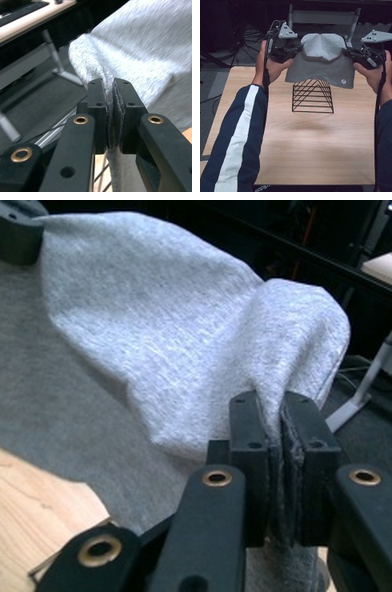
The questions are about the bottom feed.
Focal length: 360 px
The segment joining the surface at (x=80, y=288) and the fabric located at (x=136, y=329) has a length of 3.4 centimetres.
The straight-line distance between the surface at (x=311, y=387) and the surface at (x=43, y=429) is 15.8 centimetres.
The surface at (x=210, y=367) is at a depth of 16.3 centimetres.
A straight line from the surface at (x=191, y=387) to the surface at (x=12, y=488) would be 36.1 centimetres long.
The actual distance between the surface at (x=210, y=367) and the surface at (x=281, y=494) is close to 8.6 centimetres.
